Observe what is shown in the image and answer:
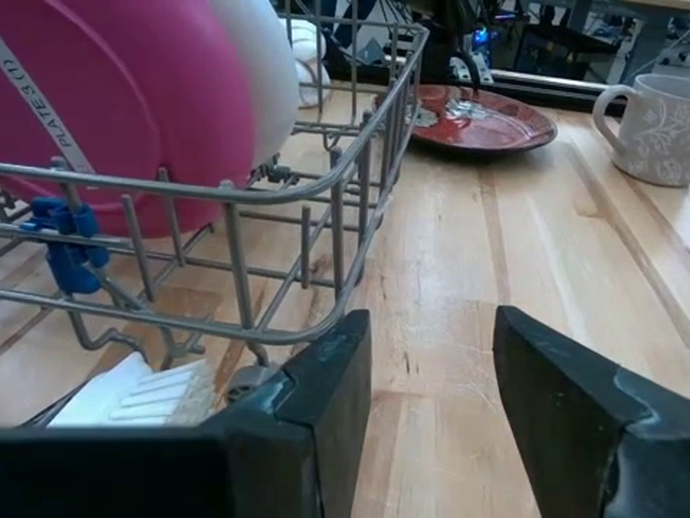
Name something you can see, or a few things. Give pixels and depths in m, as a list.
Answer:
- magenta plate (101, 100): 0.195 m
- red plate (479, 123): 0.549 m

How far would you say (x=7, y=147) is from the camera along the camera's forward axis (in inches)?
8.45

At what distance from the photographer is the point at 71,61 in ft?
0.62

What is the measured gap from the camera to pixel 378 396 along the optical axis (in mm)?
235

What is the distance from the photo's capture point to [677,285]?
32.3cm

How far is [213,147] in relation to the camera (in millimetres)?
214

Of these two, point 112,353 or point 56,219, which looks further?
point 112,353

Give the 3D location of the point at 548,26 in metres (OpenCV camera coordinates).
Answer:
(1.157, -1.321, 2.534)

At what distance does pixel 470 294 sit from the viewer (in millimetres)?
303

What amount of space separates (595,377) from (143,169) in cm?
19.9

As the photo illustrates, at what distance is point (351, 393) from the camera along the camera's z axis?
0.265 ft

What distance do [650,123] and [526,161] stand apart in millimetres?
127

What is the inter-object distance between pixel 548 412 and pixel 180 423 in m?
0.16

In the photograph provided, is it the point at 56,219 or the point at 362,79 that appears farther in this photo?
the point at 362,79

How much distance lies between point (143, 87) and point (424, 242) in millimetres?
219

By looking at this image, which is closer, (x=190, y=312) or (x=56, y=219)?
(x=56, y=219)

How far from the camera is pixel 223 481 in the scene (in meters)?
0.04

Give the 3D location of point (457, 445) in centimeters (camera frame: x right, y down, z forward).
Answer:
(5.3, 8.7, 21.4)
